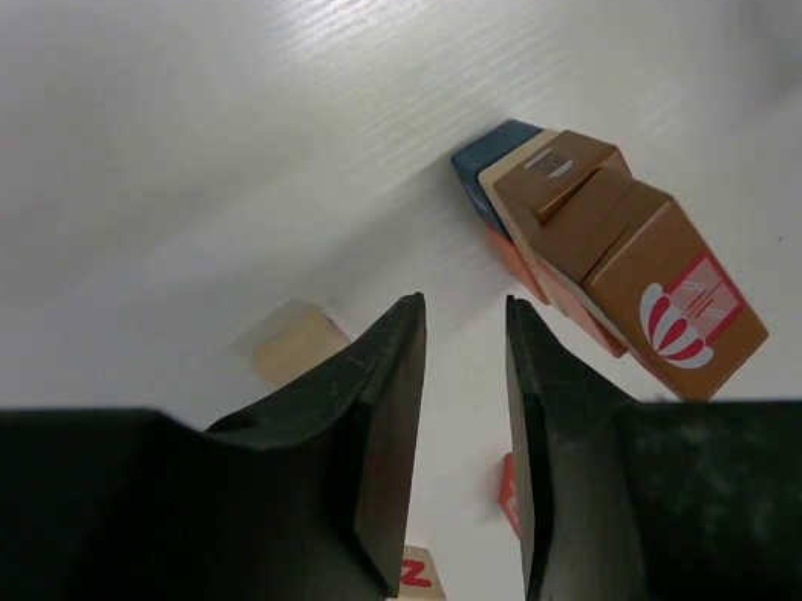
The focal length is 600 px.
Question: If a loop walks image rows from top to bottom, which of the pale wood block located at (309,337) or the brown block located at (418,574) does it hit first?
Answer: The pale wood block.

Question: Reading the picture as a north-up map, is the pale wood block located at (309,337) further south than the brown block located at (418,574)?
Answer: No.

